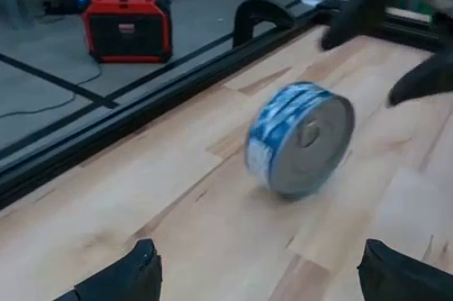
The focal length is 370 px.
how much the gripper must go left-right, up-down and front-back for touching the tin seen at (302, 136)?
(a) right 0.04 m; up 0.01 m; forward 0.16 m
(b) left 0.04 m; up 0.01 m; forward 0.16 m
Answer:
(a) right 0.04 m; up 0.01 m; forward 0.16 m
